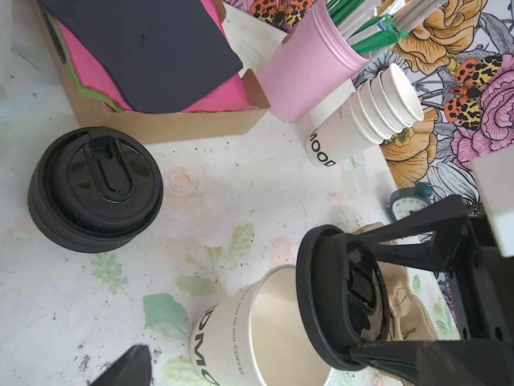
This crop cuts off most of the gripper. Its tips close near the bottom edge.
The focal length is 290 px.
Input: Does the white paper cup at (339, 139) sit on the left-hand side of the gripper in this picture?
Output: no
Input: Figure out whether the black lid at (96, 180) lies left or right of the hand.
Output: left
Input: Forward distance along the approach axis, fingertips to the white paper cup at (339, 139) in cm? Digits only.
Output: 39.1
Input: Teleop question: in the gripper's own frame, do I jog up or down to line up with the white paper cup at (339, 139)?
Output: down
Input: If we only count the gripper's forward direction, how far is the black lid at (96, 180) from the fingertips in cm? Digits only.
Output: 13.1
